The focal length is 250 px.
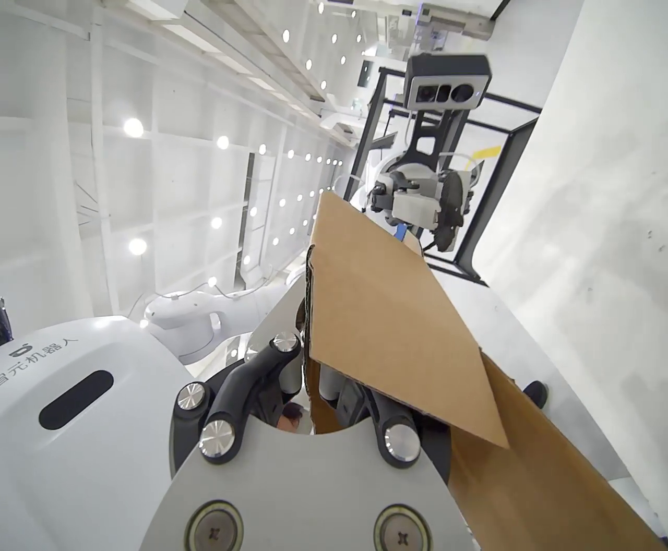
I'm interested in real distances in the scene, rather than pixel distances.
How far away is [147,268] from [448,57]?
175.46 inches

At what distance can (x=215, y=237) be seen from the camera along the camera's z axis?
15.352 feet

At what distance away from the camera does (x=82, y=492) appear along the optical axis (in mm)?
181

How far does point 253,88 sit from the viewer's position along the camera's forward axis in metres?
4.410

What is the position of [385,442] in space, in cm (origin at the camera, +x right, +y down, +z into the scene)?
(1.5, 4.0, 5.6)

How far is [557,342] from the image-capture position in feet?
0.900

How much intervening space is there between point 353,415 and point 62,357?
0.305 m

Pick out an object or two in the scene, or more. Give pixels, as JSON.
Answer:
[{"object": "cardboard panel", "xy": [376, 323]}]

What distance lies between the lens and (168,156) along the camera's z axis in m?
3.543

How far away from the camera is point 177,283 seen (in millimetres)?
4276

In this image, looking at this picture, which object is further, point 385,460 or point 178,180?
point 178,180

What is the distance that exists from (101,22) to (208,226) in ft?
9.433

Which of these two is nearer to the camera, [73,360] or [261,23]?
[73,360]

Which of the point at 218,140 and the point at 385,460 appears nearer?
the point at 385,460

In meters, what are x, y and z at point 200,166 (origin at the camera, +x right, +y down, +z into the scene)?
(-1.949, -1.633, 4.014)

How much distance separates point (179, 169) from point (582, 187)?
4464mm

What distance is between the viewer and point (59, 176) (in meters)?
2.437

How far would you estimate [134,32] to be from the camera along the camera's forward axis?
2.711 metres
